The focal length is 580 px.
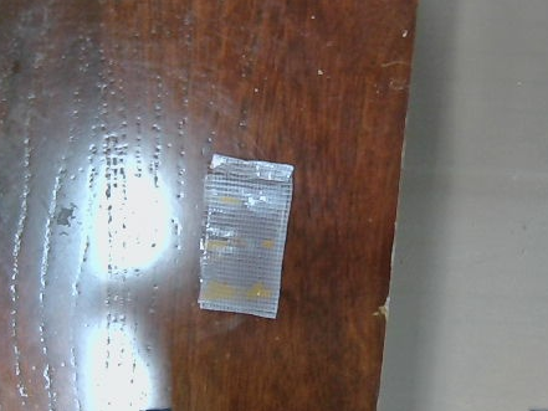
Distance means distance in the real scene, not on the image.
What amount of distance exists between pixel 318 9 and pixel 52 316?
0.506 ft

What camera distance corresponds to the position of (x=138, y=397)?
9.10 inches

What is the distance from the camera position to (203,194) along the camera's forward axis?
0.718 feet

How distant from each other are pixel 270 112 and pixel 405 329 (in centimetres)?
27.1

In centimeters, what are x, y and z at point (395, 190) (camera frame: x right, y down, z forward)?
(4.6, -0.6, 21.6)

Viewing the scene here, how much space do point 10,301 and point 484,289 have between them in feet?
1.074

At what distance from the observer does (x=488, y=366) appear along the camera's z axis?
43.2 cm

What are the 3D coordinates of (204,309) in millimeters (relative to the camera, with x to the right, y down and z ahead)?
(-27, 41, 225)

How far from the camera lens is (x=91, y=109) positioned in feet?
0.710

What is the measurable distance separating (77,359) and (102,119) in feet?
0.313

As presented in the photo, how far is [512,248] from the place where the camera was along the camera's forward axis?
1.376 feet

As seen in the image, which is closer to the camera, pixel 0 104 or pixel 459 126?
pixel 0 104

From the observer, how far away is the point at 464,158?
0.413 m

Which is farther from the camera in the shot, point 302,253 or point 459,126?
point 459,126

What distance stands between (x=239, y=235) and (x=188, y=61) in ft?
0.217

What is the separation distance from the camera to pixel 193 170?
8.58 inches

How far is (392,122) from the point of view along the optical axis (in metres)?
0.213

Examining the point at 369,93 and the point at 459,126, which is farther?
the point at 459,126

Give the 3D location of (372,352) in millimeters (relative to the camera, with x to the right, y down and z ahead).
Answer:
(39, 58, 224)

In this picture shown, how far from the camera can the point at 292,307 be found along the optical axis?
22.3 centimetres

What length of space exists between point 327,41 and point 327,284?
90 millimetres
